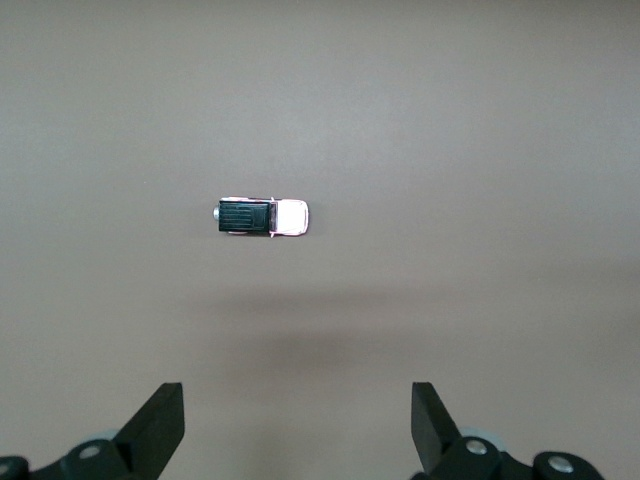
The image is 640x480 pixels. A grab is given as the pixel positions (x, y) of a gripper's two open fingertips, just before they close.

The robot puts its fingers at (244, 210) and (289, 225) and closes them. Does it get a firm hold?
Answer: No

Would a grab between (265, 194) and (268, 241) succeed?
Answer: Yes

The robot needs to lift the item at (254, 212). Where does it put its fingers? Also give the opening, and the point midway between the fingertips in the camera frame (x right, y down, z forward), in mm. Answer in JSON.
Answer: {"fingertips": [[262, 238], [263, 193]], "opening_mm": 65, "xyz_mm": [-87, -41, 561]}

